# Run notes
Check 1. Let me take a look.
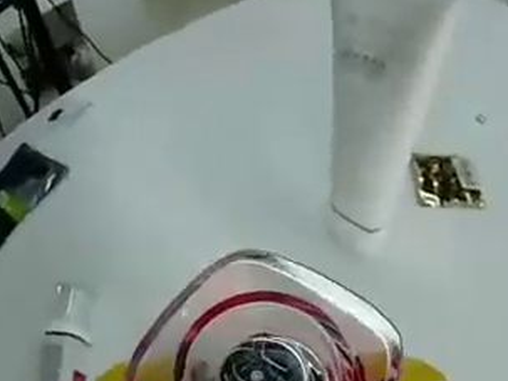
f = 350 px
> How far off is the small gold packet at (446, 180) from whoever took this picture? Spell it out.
twenty-eight centimetres
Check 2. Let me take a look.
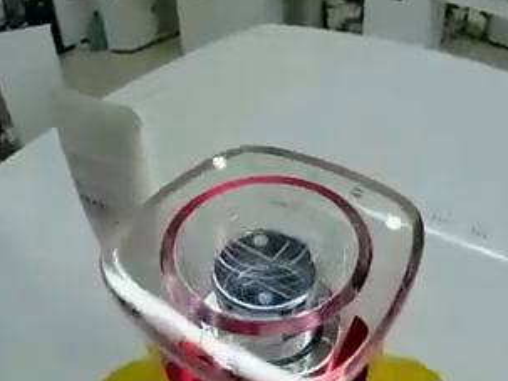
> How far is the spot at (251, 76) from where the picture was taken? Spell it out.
fifty-nine centimetres
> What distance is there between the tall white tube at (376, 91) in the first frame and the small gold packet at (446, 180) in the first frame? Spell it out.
seventeen centimetres
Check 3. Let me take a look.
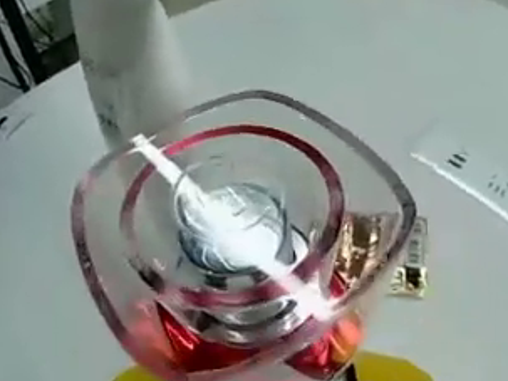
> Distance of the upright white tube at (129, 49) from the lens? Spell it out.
six centimetres
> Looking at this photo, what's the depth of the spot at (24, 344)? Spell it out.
nineteen centimetres
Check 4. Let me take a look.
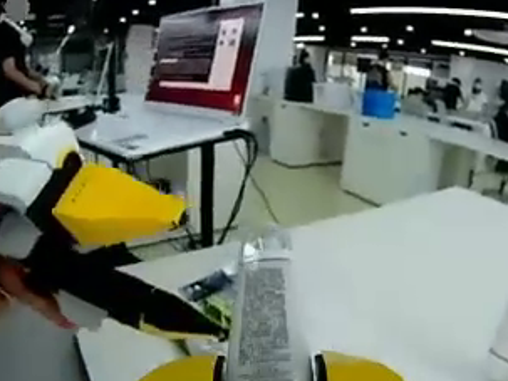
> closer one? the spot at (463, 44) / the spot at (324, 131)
the spot at (324, 131)
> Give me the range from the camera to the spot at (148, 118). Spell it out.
seventy centimetres
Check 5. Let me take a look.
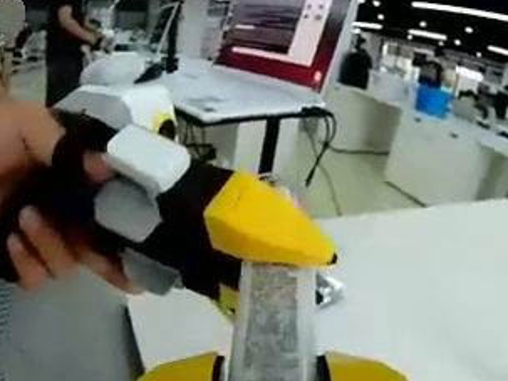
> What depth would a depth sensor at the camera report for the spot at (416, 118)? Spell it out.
two hundred eighty-one centimetres
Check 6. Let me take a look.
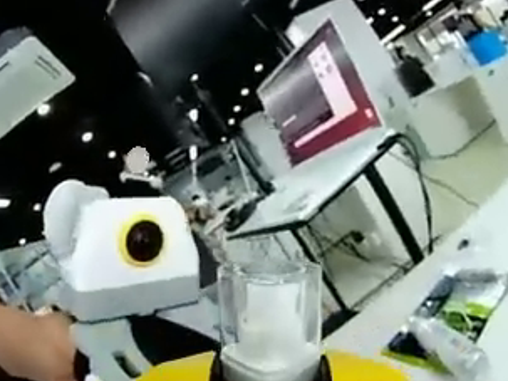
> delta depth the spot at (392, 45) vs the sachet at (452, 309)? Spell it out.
four hundred thirty-eight centimetres
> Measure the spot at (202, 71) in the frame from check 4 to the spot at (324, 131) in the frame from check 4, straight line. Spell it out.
three hundred forty-one centimetres
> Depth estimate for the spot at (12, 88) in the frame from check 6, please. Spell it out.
two hundred eighteen centimetres
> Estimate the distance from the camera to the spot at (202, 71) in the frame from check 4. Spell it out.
seventy centimetres
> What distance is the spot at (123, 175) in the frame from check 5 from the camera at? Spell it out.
fifteen centimetres
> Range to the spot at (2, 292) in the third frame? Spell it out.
twenty-two centimetres
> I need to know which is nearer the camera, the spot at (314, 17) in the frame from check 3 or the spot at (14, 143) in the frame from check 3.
the spot at (14, 143) in the frame from check 3
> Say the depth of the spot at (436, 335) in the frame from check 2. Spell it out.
twenty-one centimetres
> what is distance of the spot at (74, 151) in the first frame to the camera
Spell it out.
thirty-six centimetres
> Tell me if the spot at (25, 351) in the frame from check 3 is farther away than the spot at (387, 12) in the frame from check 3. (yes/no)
no
